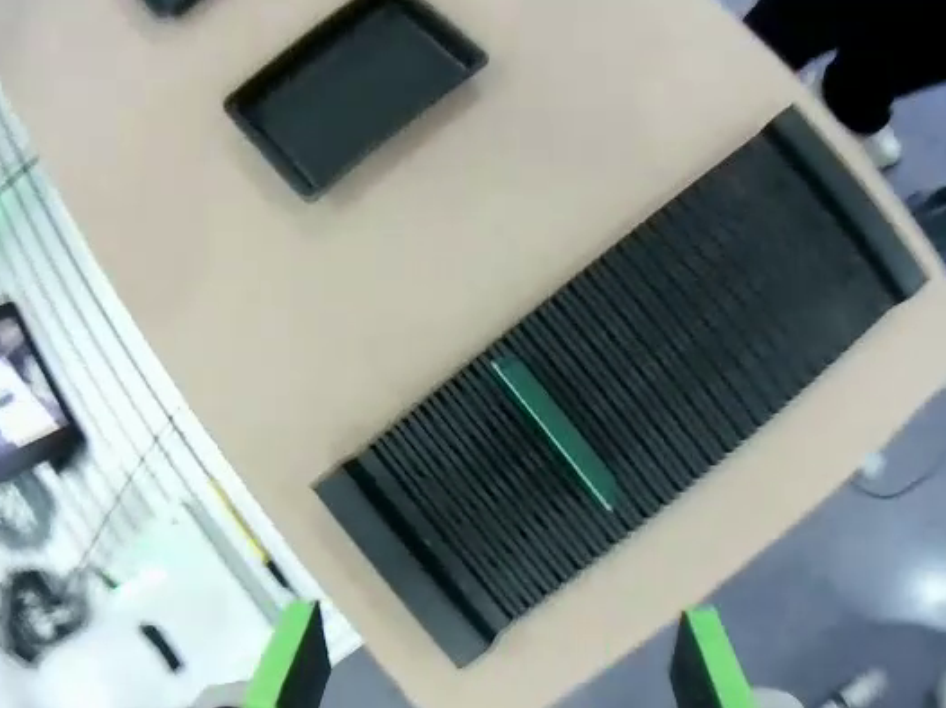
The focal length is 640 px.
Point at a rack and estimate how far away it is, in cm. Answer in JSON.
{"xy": [635, 389], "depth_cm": 46.7}
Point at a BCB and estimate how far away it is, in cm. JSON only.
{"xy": [554, 430], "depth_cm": 44.7}
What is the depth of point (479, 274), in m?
0.49
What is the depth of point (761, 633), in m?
1.41
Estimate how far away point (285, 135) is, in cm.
49.5
